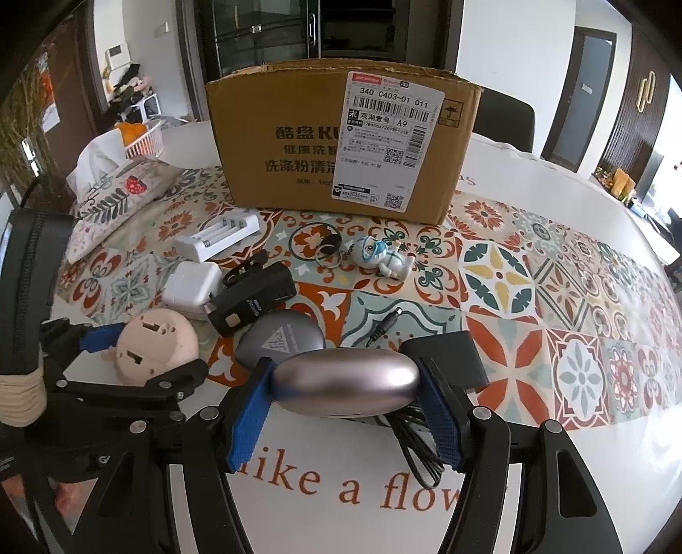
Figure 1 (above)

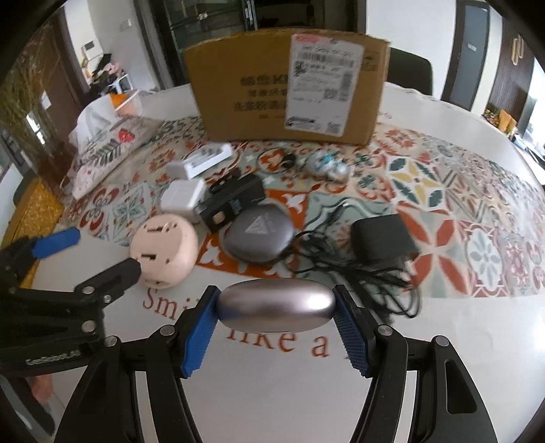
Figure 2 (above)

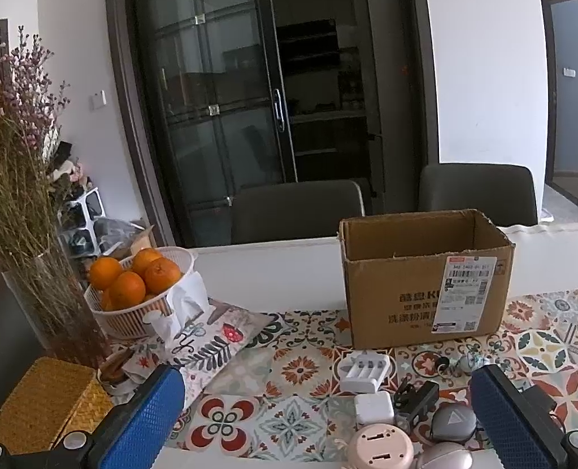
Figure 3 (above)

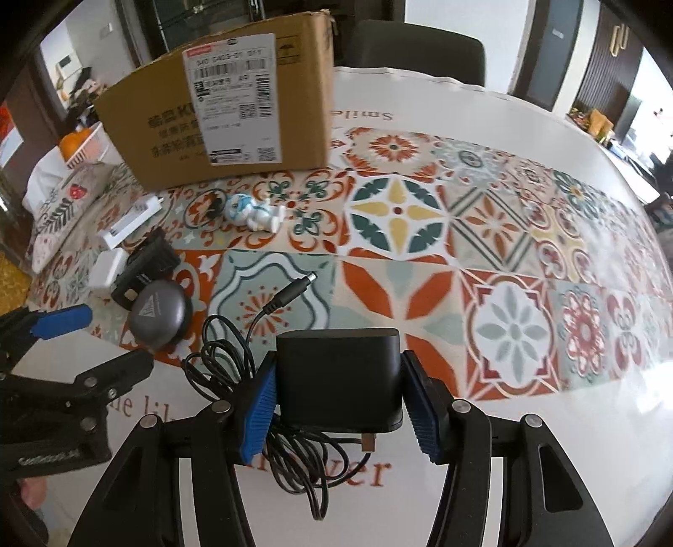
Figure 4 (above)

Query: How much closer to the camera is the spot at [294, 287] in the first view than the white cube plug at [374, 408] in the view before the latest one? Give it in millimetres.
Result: 156
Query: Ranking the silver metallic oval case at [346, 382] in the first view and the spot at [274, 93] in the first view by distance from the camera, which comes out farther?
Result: spot at [274, 93] in the first view
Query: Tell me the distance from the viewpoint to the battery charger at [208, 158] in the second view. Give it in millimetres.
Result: 235
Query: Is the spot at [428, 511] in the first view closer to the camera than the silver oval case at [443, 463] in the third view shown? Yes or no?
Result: yes
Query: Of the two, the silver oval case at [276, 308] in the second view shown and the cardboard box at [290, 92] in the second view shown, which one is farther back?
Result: cardboard box
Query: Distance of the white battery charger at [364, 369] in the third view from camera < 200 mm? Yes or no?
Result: no
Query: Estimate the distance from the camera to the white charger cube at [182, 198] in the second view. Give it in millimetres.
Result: 194
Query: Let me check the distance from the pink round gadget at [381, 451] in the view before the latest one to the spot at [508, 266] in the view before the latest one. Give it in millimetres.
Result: 295
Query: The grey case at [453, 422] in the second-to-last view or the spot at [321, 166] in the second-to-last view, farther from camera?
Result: spot at [321, 166] in the second-to-last view
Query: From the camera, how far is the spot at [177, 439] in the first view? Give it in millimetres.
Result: 62
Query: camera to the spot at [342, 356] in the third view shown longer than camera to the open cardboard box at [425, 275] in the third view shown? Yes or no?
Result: yes
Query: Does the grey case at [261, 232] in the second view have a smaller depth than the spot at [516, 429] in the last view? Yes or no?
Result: no
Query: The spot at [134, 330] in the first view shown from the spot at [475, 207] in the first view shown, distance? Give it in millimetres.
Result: 374
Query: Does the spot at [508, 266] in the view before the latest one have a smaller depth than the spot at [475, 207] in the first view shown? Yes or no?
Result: no
